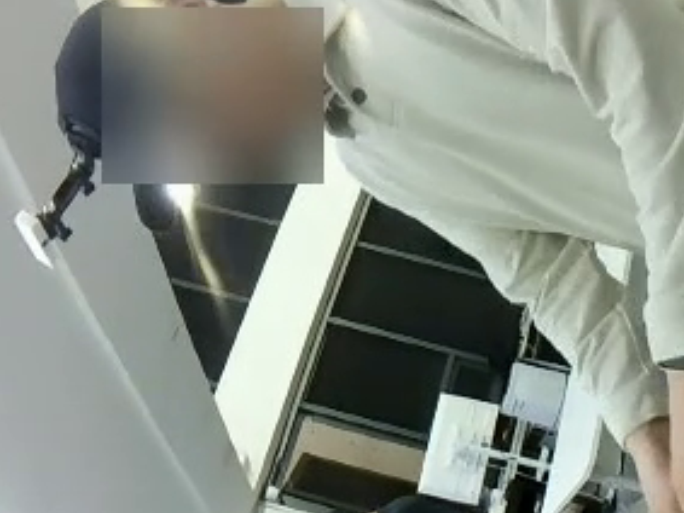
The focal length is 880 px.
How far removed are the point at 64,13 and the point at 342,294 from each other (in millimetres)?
3638

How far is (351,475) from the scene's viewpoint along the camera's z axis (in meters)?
5.859

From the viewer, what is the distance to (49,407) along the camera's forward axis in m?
2.918

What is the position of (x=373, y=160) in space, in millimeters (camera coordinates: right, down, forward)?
(33, -104, 949)

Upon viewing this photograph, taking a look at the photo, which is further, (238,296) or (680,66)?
(238,296)

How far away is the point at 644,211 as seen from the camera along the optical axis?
71.2 centimetres

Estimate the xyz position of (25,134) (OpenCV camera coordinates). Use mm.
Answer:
(-942, -371, 2479)

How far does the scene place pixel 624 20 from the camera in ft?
2.250

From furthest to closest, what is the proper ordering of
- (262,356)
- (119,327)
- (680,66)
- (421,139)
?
(262,356), (119,327), (421,139), (680,66)

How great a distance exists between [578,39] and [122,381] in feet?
9.964

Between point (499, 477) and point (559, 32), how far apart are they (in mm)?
4593

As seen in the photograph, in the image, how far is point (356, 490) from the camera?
5.846m

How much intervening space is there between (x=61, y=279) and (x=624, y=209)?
2353 millimetres

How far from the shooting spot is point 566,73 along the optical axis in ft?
2.439

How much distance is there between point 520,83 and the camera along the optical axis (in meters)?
0.814

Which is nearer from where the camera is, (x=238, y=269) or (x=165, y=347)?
(x=165, y=347)

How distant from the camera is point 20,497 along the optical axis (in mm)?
2777

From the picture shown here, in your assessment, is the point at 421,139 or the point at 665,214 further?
the point at 421,139

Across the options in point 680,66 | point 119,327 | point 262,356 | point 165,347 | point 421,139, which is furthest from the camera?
point 262,356

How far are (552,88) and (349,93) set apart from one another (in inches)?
8.40

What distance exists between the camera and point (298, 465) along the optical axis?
588.2 cm

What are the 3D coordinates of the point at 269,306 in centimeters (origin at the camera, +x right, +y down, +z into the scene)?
(-47.3, 31.5, 566.6)

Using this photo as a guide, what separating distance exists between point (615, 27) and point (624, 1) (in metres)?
0.026
